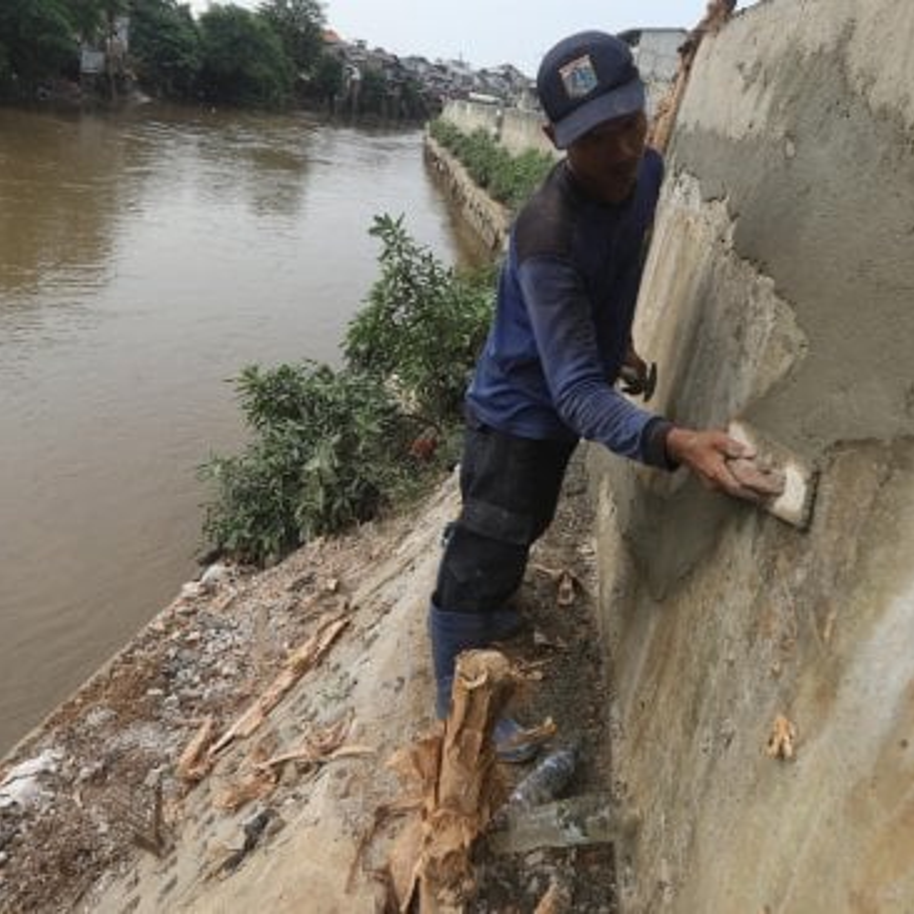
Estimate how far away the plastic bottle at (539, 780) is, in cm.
241.2
